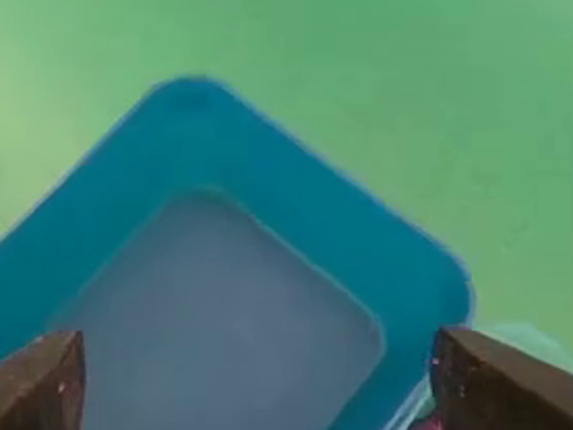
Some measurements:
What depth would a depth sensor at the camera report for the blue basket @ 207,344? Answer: 26.5 centimeters
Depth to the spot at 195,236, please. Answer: 28.1 centimeters
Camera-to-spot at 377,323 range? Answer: 27.4 centimeters
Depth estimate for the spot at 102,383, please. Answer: 25.4 centimeters
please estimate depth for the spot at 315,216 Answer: 25.6 centimeters
